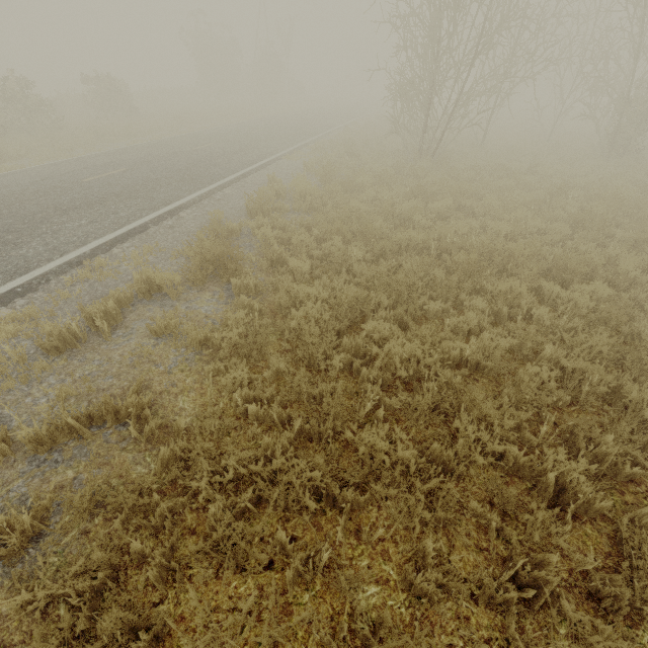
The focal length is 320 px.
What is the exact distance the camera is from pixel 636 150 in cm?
1584

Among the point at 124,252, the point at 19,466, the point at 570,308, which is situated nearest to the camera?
the point at 19,466

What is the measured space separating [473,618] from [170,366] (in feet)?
13.2

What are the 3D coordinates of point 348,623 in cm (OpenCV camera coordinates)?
(19, 225, 243)

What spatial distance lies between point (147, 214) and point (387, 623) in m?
9.09

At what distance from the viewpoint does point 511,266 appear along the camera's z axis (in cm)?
647

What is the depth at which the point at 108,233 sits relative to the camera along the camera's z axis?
23.5 feet

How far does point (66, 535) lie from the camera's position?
9.07 feet

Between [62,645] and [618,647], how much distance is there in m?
3.56

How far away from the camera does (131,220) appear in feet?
25.6

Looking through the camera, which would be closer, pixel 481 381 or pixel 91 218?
pixel 481 381

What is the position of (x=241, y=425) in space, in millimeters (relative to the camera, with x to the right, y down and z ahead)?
(-950, 1172, 3730)

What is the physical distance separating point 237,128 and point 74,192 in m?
14.6

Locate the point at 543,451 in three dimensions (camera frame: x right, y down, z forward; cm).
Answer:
(245, 142, 362)

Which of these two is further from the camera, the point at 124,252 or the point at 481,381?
the point at 124,252

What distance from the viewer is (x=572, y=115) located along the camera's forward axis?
107 feet

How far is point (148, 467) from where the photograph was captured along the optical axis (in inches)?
130

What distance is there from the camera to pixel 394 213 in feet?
27.6

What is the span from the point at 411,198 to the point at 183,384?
8824 millimetres

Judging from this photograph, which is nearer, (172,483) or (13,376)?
(172,483)

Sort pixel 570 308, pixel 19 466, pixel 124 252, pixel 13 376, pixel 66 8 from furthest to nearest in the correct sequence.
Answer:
pixel 66 8, pixel 124 252, pixel 570 308, pixel 13 376, pixel 19 466
